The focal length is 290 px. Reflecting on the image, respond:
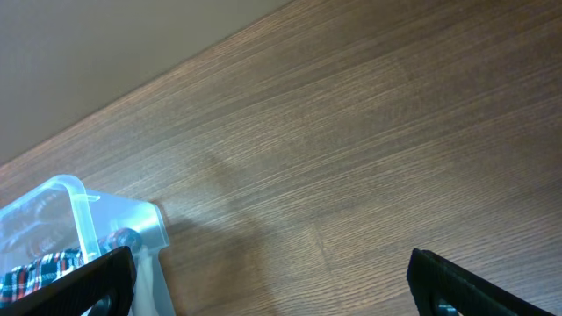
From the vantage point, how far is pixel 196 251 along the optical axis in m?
0.364

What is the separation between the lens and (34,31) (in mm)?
299

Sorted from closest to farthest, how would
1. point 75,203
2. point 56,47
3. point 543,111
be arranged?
point 75,203 → point 543,111 → point 56,47

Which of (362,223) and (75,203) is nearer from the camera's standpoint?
(75,203)

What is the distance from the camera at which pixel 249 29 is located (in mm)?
406

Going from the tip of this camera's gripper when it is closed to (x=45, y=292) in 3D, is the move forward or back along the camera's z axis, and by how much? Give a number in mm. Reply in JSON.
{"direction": "back", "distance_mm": 33}

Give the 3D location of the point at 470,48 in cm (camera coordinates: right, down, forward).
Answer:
(22.0, -12.4, 32.4)

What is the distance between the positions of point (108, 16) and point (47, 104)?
18.4cm

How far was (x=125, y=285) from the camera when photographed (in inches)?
3.47

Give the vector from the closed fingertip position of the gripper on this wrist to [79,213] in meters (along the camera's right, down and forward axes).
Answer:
(-0.181, 0.017, 0.162)

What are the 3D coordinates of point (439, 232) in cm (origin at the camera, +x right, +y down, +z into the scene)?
(16.9, 7.9, 29.7)

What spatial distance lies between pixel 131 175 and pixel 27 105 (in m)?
0.168

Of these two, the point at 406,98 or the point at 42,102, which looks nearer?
the point at 406,98

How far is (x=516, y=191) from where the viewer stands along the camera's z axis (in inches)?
11.26

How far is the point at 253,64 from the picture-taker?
0.393 m

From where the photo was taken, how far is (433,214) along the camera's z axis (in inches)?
11.88

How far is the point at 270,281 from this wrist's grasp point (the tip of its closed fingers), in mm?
263

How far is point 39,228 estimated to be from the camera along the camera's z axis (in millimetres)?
329

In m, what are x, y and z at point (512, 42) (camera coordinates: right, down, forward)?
(0.260, -0.127, 0.313)

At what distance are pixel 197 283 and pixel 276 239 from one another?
0.117 m

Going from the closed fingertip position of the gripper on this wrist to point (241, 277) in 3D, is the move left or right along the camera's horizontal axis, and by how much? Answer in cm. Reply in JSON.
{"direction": "left", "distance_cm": 4.5}

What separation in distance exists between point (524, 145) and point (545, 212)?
0.069 m

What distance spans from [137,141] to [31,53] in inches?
6.11

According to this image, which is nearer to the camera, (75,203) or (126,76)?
(75,203)

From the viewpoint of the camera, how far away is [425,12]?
0.345 metres

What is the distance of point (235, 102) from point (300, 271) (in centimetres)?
23.2

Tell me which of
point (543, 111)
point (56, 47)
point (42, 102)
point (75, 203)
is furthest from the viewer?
point (42, 102)
